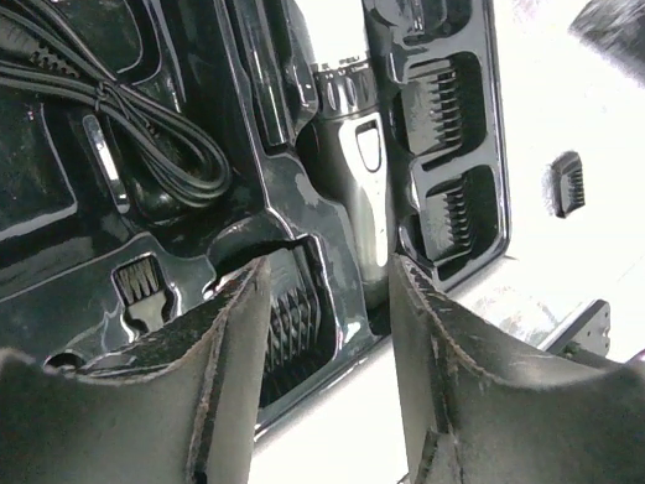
The lateral correction needed for the small brush near column 141, row 286 is to the left.
Of the black tray near column 6, row 188 and the ribbed guard near column 291, row 323, the fingers are closer to the ribbed guard.
The distance separating the clipper near column 347, row 121 from the fingertips is 7.9 centimetres.
